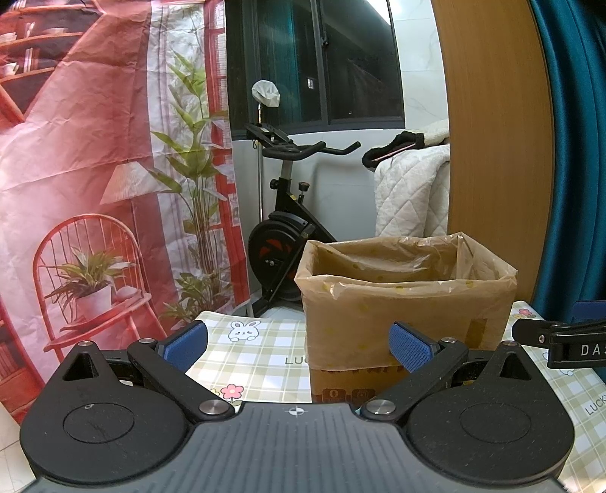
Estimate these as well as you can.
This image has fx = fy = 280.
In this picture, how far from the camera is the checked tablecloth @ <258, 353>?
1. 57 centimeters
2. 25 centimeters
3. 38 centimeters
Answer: 1
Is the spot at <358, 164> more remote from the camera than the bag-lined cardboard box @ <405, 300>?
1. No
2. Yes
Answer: 2
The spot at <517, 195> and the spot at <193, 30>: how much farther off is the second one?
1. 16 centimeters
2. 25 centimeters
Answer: 2
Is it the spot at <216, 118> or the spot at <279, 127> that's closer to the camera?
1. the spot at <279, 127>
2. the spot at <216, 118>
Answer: 2
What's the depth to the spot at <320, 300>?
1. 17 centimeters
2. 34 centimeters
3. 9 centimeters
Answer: 2
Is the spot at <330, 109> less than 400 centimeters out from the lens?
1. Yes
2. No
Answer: 1
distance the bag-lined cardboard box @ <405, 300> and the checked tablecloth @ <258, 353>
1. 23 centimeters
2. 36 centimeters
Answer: 2
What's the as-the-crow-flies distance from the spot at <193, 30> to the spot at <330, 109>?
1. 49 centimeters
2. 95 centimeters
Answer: 2
